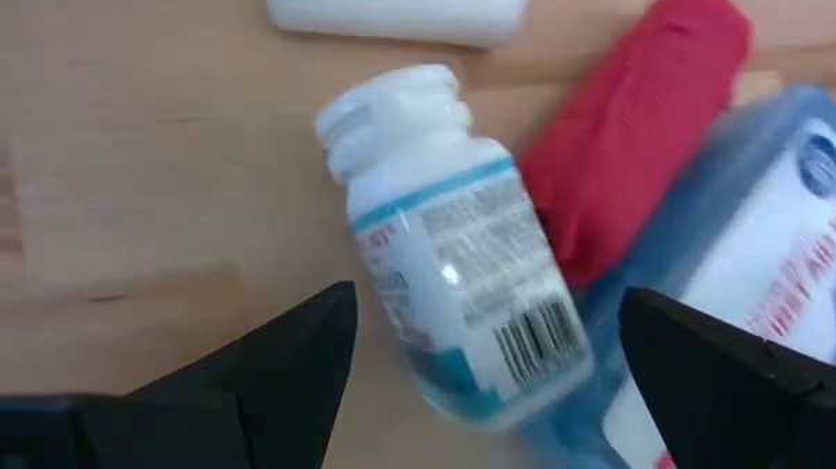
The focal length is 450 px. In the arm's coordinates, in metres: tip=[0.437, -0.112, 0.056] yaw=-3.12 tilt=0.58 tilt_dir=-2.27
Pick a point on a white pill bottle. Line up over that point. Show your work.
White pill bottle: pixel (452, 300)
Where the gripper would land: (489, 303)
Gap right in the image: about -0.014 m
Gap up in the image: about 0.002 m
Image right, in the arm's axes = (cos(yaw), sin(yaw)) = (cos(-3.12), sin(-3.12)) = (-1.000, -0.022)
Image up, in the arm's axes = (-sin(yaw), cos(yaw)) = (0.022, -1.000)
Move = gap right * image right + gap up * image up = -0.014 * (-1.000, -0.022) + 0.002 * (0.022, -1.000) = (0.014, -0.002) m
Goal = tip + move = (0.437, -0.112) + (0.014, -0.002) = (0.451, -0.114) m
Distance to move = sqrt(0.014^2 + (-0.002)^2) = 0.014 m
Lined up already (within 0.02 m)? 0.014 < 0.02, so yes
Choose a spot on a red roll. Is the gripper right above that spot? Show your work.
Red roll: pixel (632, 145)
Where the gripper would land: (489, 303)
Gap right in the image: about 0.048 m
Gap up in the image: about 0.044 m
Image right, in the arm's axes = (cos(yaw), sin(yaw)) = (cos(-3.12), sin(-3.12)) = (-1.000, -0.022)
Image up, in the arm's axes = (-sin(yaw), cos(yaw)) = (0.022, -1.000)
Move = gap right * image right + gap up * image up = 0.048 * (-1.000, -0.022) + 0.044 * (0.022, -1.000) = (-0.047, -0.045) m
Goal = tip + move = (0.437, -0.112) + (-0.047, -0.045) = (0.390, -0.157) m
Distance to move = sqrt((-0.047)^2 + (-0.045)^2) = 0.065 m
Lined up (within 0.02 m)? 0.065 >= 0.02, so no
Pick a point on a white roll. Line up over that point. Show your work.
White roll: pixel (396, 2)
Where the gripper would land: (489, 303)
Gap right in the image: about -0.016 m
Gap up in the image: about 0.088 m
Image right, in the arm's axes = (cos(yaw), sin(yaw)) = (cos(-3.12), sin(-3.12)) = (-1.000, -0.022)
Image up, in the arm's axes = (-sin(yaw), cos(yaw)) = (0.022, -1.000)
Move = gap right * image right + gap up * image up = -0.016 * (-1.000, -0.022) + 0.088 * (0.022, -1.000) = (0.018, -0.088) m
Goal = tip + move = (0.437, -0.112) + (0.018, -0.088) = (0.455, -0.200) m
Distance to move = sqrt(0.018^2 + (-0.088)^2) = 0.090 m
Lined up already (within 0.02 m)? 0.090 >= 0.02, so no
